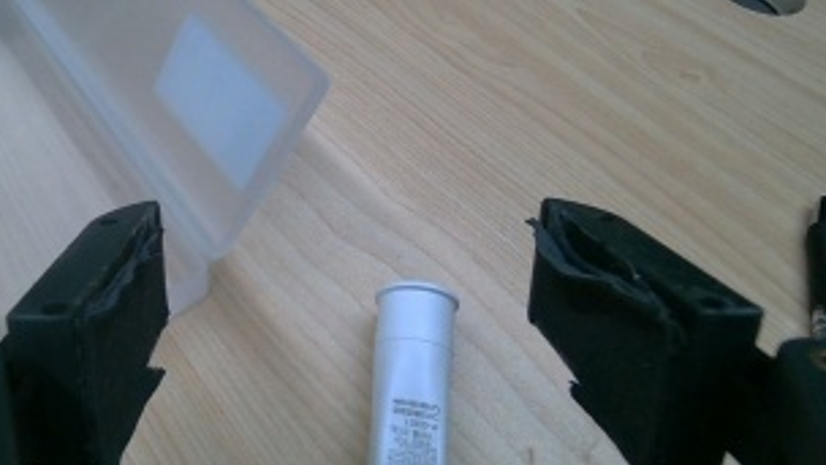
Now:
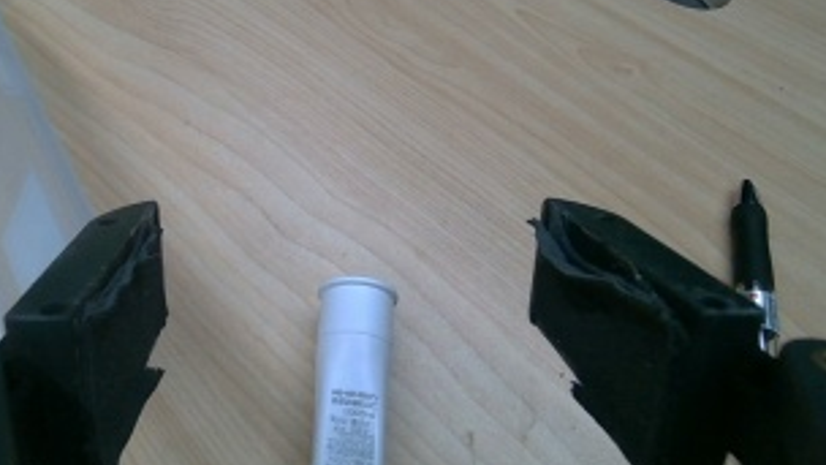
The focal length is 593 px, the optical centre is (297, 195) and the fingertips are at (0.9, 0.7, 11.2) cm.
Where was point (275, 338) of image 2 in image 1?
[329, 341]
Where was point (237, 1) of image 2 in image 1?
out of view
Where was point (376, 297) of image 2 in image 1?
[437, 303]
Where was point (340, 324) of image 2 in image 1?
[400, 330]
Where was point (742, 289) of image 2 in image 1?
[820, 313]
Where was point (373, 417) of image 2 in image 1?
[435, 429]
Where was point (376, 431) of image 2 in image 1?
[438, 443]
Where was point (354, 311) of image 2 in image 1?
[415, 317]
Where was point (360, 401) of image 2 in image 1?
[422, 411]
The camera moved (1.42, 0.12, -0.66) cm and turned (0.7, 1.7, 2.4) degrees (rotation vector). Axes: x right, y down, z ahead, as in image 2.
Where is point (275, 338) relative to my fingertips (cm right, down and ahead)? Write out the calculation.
Match in image 1: (329, 341)
Lens distortion: small
Corrected for the turn = (329, 341) rotated by (-0.7, -1.7, -2.4) degrees = (318, 347)
Parallax in x = 318 - 275 = 43 px
Pixels from centre = 318 - 297 = 21 px
Depth = (focal length * move right - pixels from centre * move ahead) / parallax = (593 * 1.42 - 21 * (-0.66)) / 43 = (842.06 - (-13.86)) / 43 = 855.92 / 43 = 19.9 cm
Right of the camera = (x - centre x) * depth / focal length = (275 - 297) * 19.9 / 593 = -0.7 cm
Down from the camera = (y - centre y) * depth / focal length = (338 - 195) * 19.9 / 593 = 4.8 cm
From the fingertips = (right, down, depth) - fingertips = (-0.7, 4.8, 19.9) - (0.9, 0.7, 11.2) = (-1.6, 4.1, 8.7) cm
Between the fingers? no
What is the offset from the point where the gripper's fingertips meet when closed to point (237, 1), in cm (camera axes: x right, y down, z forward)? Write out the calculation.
Match in image 1: out of view, so can't triangulate
Depth by eye ~ 30.7 cm
Right of the camera = (x - centre x) * depth / focal length = (237 - 297) * 30.7 / 593 = -3.1 cm
Down from the camera = (y - centre y) * depth / focal length = (1 - 195) * 30.7 / 593 = -10.0 cm
From the fingertips = (right, down, depth) - fingertips = (-3.1, -10.0, 30.7) - (0.9, 0.7, 11.2) = (-4.0, -10.7, 19.5) cm
Between the fingers? no
